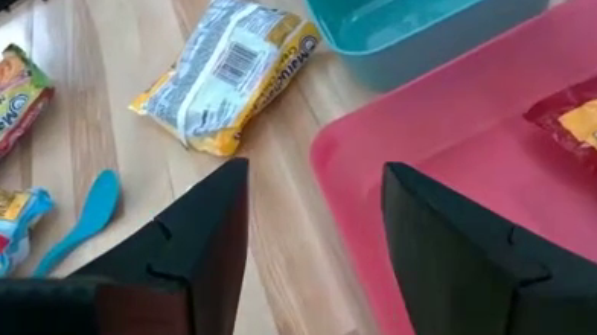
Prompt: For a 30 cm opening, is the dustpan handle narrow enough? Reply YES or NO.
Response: I'd need a view that shows the dustpan handle, and this one doesn't.

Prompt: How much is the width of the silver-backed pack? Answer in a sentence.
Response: Edge to edge, the silver-backed pack spans 12.1 cm.

